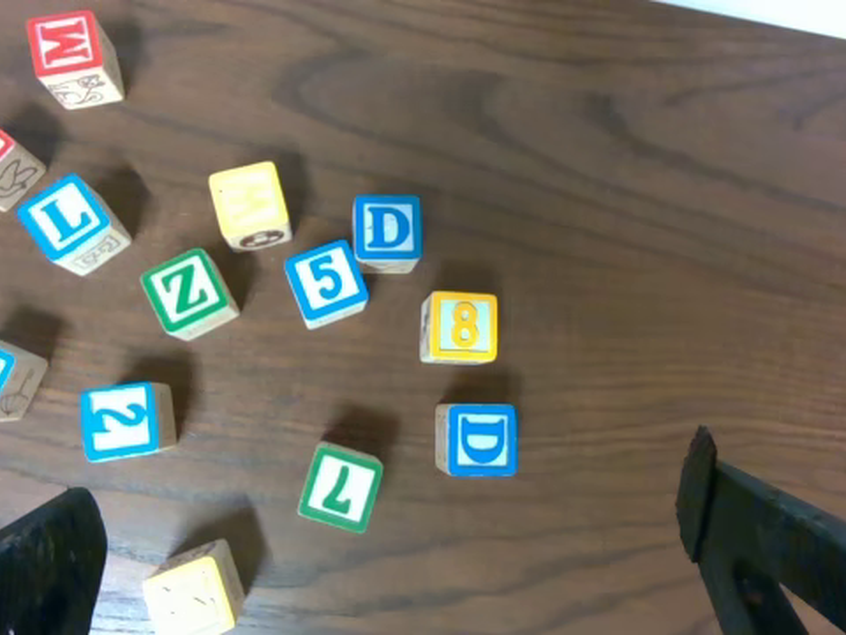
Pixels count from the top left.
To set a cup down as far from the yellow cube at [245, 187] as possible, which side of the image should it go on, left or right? right
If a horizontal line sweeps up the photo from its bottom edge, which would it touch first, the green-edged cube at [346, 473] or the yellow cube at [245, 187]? the green-edged cube
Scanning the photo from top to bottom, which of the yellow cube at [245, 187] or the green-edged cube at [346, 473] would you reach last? the green-edged cube
